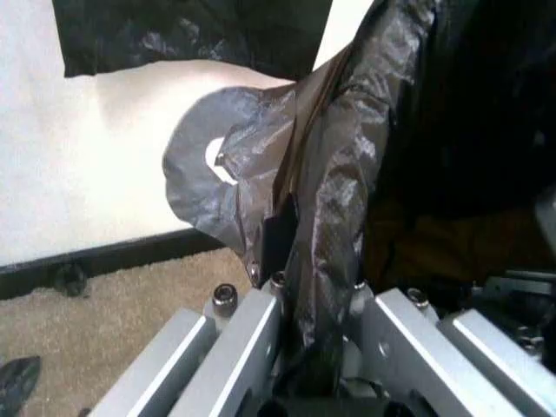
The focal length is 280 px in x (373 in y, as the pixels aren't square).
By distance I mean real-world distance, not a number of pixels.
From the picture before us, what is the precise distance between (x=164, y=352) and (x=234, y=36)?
35.3cm

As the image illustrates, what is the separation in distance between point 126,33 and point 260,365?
11.69 inches

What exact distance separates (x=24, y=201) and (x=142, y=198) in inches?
5.88

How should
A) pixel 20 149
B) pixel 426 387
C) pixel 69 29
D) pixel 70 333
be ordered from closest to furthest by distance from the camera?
pixel 426 387, pixel 69 29, pixel 20 149, pixel 70 333

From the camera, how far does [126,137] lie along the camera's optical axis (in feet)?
1.307

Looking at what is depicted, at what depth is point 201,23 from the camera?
0.334 metres

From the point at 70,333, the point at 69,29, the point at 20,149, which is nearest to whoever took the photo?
the point at 69,29

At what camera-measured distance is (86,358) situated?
0.432m

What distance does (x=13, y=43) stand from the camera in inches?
11.73

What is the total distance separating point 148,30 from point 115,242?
306 millimetres

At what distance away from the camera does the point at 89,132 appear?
37.6 centimetres

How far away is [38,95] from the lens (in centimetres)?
33.0

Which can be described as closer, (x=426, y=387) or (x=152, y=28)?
(x=426, y=387)

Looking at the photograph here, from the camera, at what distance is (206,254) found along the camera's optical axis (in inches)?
22.89

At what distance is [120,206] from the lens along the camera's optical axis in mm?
454

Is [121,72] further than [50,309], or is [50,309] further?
[50,309]

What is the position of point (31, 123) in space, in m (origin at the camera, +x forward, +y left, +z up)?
(0.343, 0.299, 0.080)

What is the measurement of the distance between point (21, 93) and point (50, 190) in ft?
0.367

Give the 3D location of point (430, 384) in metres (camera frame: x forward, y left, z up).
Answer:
(0.065, -0.036, -0.030)

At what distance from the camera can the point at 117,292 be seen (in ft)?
1.631

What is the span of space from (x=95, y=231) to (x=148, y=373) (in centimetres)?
47.8

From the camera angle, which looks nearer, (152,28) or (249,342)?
(249,342)

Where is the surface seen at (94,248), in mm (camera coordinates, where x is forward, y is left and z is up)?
(479, 310, -48)
